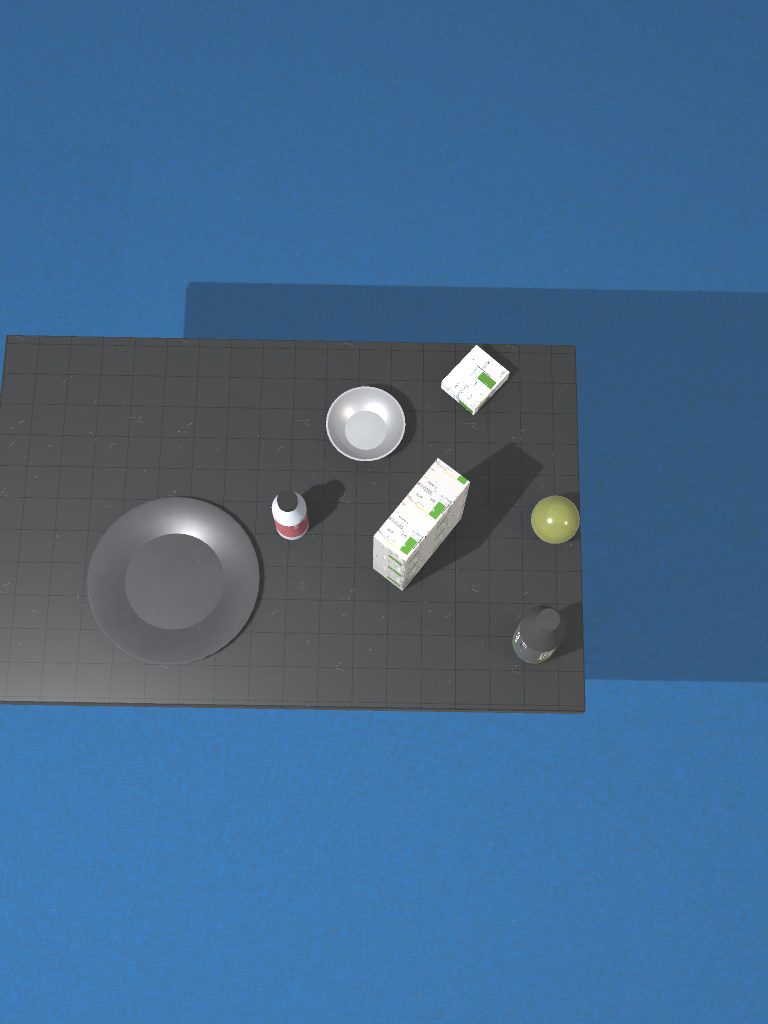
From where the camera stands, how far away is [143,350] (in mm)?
2120

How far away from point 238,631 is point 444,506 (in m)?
0.377

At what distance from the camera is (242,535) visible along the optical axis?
2020mm

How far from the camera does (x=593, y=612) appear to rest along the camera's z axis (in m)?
2.964

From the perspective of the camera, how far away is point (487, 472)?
206.8 centimetres

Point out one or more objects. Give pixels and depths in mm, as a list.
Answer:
- plate (173, 580): 2011 mm
- ball (555, 519): 1973 mm

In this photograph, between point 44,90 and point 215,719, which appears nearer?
point 215,719

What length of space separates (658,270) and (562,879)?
145.3 cm

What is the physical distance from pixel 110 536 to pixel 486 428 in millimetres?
609

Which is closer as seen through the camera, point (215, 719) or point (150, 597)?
point (150, 597)

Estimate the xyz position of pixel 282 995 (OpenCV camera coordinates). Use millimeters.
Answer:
(-210, 1002, 2732)

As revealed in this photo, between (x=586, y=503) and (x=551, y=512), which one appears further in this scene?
(x=586, y=503)

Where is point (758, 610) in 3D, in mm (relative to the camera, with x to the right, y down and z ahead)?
(843, 222, 2969)

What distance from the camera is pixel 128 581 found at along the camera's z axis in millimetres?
2010

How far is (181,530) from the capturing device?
2031 millimetres

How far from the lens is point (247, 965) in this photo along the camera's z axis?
2.748 m

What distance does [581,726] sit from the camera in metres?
2.893

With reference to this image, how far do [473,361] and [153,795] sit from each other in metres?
1.303
